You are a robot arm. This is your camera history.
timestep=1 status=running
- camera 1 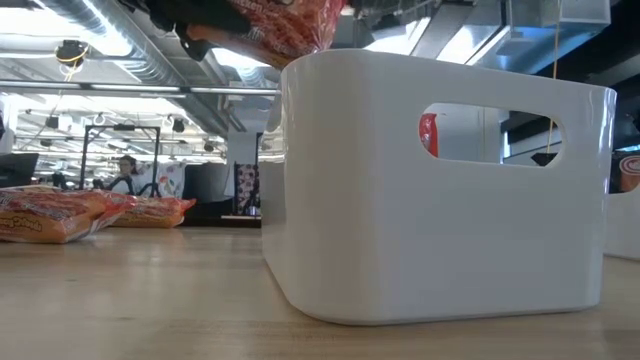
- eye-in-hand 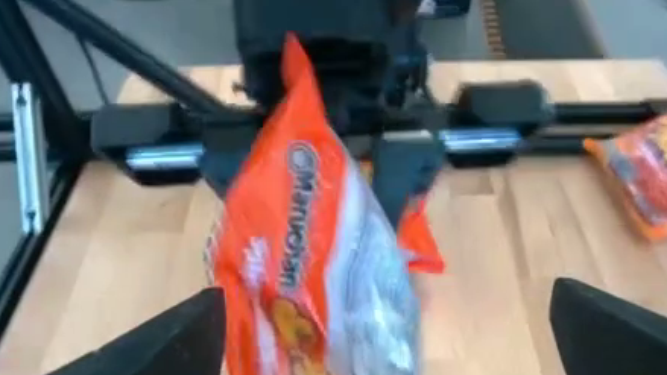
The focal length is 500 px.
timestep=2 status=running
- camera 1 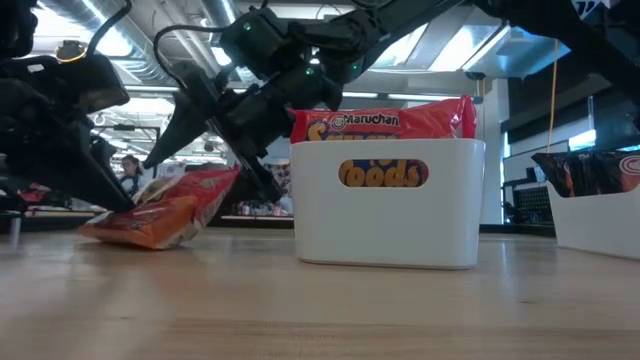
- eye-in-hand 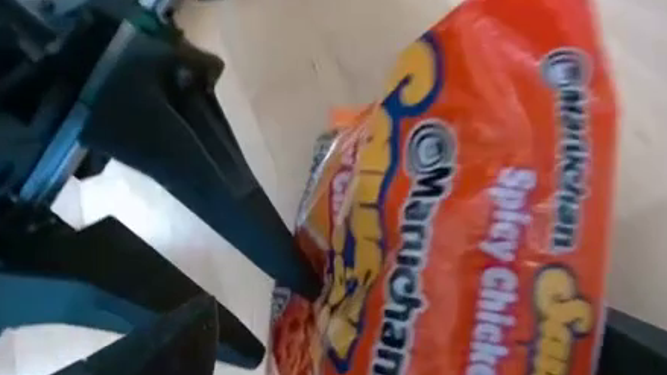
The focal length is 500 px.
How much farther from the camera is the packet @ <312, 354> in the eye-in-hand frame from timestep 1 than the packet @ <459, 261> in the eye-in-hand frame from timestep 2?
0.033 m
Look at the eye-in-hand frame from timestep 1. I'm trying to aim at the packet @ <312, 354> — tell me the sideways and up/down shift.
left by 0.016 m and down by 0.013 m
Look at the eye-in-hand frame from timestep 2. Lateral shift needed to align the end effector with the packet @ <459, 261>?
right by 0.010 m
